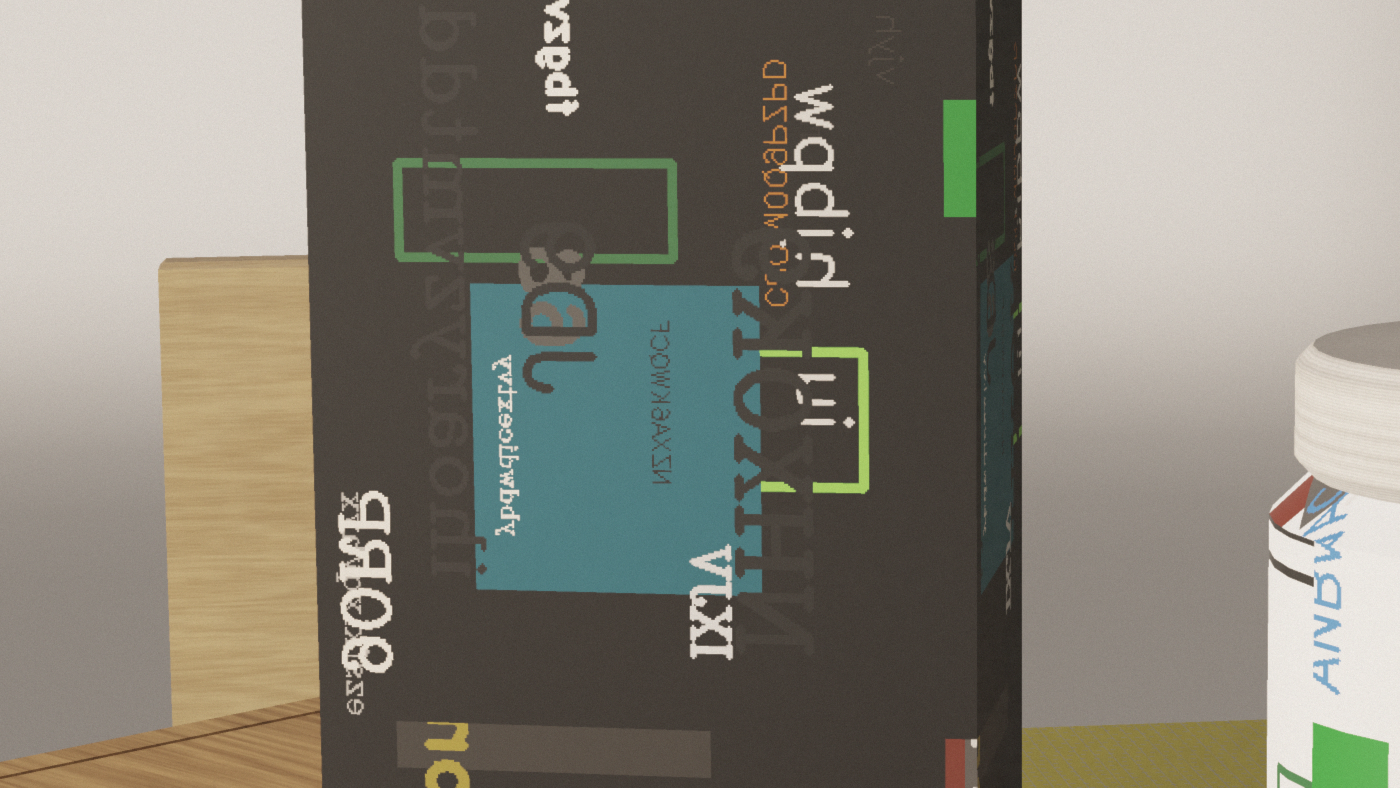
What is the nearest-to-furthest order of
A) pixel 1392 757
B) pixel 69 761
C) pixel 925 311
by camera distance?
pixel 1392 757, pixel 925 311, pixel 69 761

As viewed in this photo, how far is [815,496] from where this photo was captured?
575 millimetres

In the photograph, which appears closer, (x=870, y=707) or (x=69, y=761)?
(x=870, y=707)

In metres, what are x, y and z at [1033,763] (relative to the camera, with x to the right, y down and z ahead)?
(0.452, 0.500, 5.128)

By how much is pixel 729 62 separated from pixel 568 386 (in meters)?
0.056

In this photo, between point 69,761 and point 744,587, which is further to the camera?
point 69,761

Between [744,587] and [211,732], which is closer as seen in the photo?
[744,587]

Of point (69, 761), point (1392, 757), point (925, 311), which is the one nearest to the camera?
point (1392, 757)

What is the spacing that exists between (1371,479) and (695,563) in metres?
0.177

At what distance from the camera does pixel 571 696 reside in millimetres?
587

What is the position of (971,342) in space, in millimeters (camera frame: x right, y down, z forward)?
(41, -8, 567)

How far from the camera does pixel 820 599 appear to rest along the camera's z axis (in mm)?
577

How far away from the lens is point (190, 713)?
2.269 meters

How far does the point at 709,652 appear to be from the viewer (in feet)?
1.908

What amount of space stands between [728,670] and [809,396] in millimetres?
45

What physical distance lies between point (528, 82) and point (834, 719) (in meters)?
0.108

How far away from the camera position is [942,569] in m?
0.573

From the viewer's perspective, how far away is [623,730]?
0.586 meters

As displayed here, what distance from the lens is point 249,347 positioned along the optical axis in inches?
88.29

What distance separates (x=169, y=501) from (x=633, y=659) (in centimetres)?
169.4

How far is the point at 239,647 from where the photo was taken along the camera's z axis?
2.266 metres

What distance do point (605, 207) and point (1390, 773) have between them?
0.194 meters

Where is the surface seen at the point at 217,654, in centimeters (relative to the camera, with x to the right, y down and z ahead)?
(-28.9, 15.6, 226.6)
